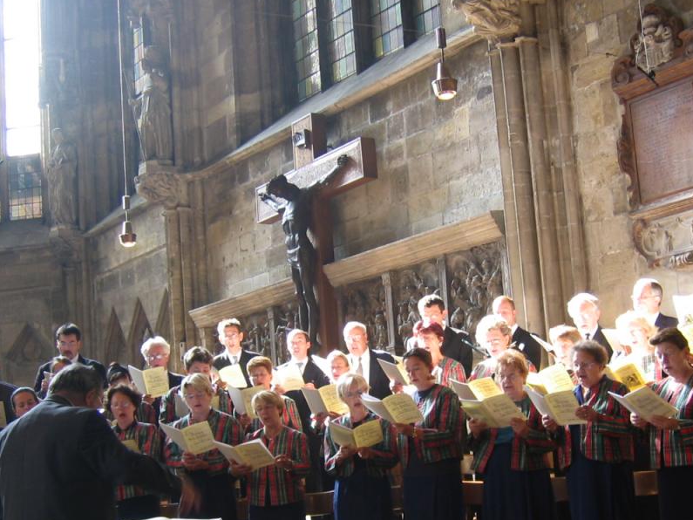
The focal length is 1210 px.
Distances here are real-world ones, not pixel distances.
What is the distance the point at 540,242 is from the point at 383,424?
13.1 feet

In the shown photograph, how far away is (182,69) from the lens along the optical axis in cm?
1657

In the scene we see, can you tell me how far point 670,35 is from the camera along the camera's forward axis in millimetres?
10019

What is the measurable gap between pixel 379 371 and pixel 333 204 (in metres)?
5.11

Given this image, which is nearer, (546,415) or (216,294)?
(546,415)

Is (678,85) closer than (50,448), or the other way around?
(50,448)

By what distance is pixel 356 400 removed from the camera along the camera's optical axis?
24.3 feet

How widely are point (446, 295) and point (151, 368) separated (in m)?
4.02

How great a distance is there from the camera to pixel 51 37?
19.8 metres

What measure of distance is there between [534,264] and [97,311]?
10243 millimetres

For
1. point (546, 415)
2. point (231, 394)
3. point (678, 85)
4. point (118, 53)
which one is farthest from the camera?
point (118, 53)

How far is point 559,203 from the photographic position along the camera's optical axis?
10.8 m

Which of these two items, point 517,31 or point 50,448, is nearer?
point 50,448

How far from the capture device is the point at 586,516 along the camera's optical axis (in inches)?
250

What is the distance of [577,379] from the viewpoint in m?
7.08

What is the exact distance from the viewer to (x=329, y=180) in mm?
13412

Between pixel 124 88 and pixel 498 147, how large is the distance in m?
8.63

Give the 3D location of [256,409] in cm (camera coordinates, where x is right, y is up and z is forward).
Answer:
(-56, -93, 752)

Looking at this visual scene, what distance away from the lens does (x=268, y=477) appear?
7.43 meters

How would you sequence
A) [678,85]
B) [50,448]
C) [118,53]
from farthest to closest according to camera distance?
[118,53] → [678,85] → [50,448]

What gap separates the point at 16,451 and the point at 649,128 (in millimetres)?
6865

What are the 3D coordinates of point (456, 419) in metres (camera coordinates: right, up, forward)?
(0.64, -0.93, 6.99)

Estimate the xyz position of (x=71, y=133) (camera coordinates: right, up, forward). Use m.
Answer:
(-4.36, 2.00, 19.47)
